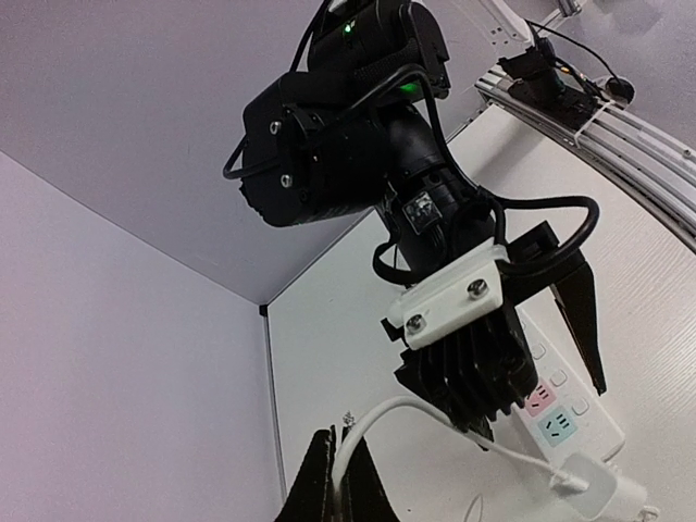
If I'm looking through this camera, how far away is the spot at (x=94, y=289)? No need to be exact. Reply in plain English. About 58 cm from the camera.
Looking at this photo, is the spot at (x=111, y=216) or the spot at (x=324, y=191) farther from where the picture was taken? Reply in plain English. The spot at (x=111, y=216) is the more distant one.
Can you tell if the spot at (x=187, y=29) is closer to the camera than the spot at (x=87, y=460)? No.
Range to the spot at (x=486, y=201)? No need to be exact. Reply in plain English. 19 cm from the camera.
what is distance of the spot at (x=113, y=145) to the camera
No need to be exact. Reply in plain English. Its depth is about 63 cm.
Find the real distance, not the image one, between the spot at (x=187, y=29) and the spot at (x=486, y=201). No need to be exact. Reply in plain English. It's about 61 cm.
